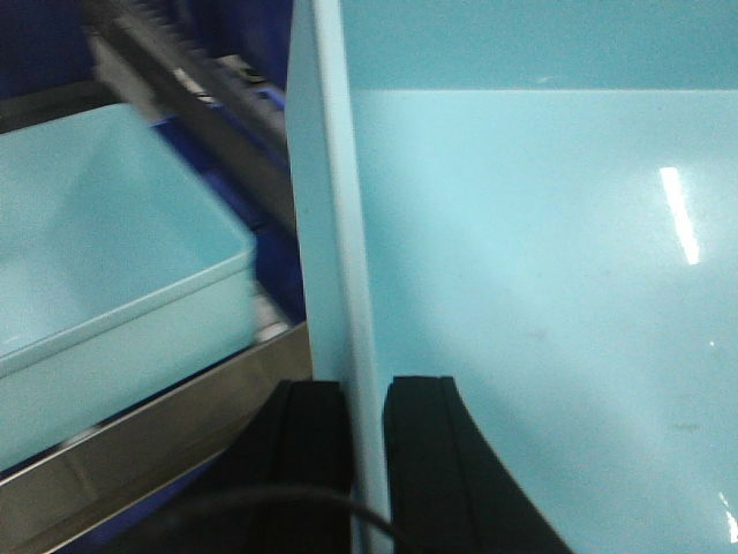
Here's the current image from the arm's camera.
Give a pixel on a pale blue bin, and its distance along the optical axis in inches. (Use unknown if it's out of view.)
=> 519,290, 8.1 inches
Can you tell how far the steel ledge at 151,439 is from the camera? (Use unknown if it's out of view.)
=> 16.2 inches
